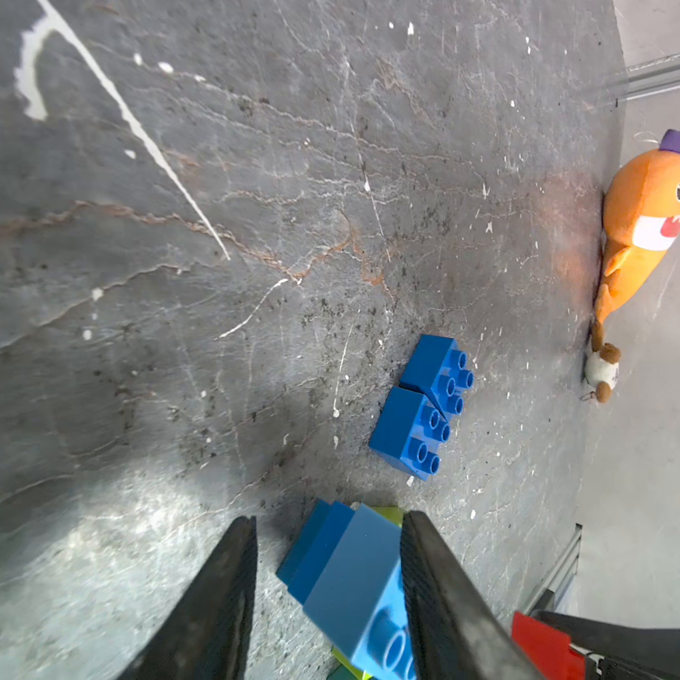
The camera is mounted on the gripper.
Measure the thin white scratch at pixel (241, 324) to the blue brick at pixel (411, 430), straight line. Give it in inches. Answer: About 3.7 inches.
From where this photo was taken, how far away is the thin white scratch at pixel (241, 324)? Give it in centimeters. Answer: That's 12.6 centimeters.
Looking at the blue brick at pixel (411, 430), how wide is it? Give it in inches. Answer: Maybe 1.4 inches.
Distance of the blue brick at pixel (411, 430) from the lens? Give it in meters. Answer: Depth: 0.175 meters.
